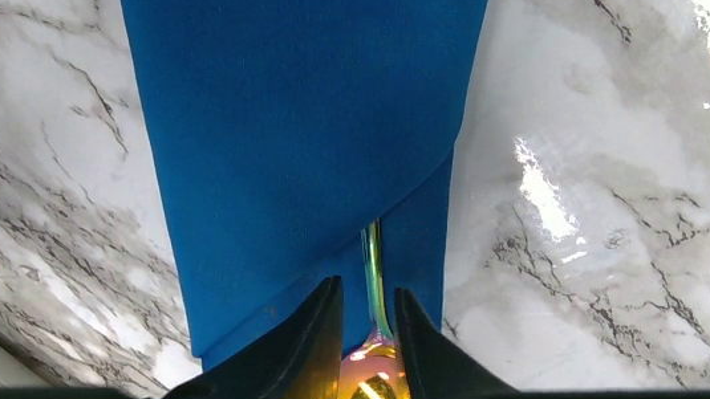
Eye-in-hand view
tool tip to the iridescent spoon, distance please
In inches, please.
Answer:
1.6 in
